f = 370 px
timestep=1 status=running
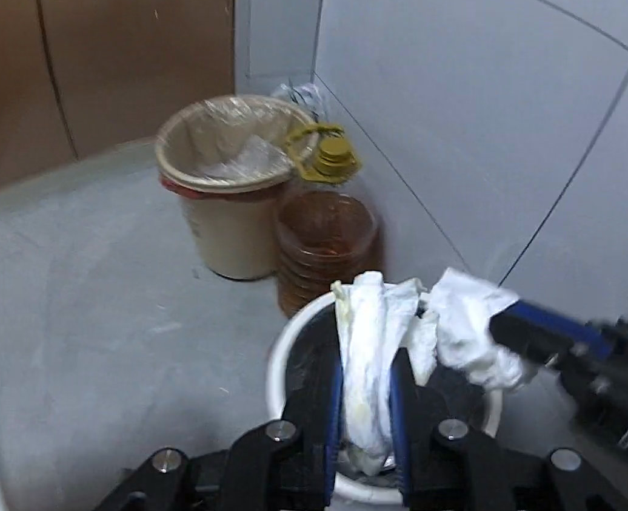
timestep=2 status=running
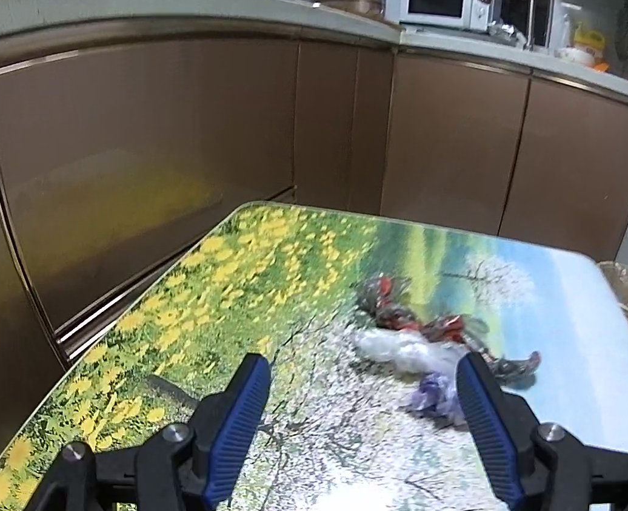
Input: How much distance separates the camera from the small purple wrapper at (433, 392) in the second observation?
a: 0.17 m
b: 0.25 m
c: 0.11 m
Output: b
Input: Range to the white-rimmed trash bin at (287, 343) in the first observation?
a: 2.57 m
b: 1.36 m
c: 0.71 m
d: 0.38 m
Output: d
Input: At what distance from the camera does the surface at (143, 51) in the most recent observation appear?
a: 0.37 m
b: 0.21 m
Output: a
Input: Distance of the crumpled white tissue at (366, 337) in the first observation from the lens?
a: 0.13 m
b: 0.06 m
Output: a
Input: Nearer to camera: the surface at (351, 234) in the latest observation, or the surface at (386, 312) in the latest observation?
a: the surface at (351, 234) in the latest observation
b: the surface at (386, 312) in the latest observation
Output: b
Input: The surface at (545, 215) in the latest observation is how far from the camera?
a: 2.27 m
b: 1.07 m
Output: b
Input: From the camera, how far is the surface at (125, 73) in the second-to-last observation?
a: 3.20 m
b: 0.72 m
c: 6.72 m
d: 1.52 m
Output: b
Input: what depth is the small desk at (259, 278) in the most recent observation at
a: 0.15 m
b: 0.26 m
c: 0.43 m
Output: c
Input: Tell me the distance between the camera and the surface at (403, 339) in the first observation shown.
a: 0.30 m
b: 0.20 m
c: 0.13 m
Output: c
